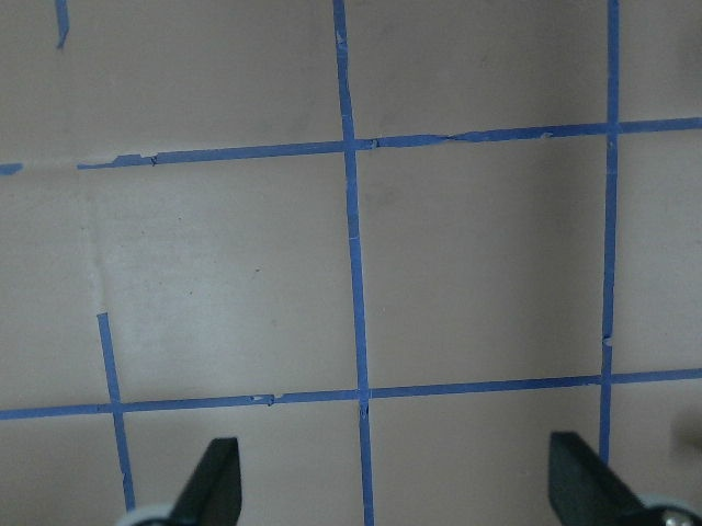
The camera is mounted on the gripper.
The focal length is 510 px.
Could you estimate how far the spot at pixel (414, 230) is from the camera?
0.473 meters.
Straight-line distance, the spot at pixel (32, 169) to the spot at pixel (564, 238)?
0.496 meters.
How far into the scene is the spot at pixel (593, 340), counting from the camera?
0.491 meters.
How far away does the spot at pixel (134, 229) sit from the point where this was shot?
0.474 meters.
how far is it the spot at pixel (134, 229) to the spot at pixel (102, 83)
0.132 meters.
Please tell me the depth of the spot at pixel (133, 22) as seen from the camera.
0.442 meters.
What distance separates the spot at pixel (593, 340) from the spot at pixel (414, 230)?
0.206 meters.
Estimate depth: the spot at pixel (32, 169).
0.464 meters.
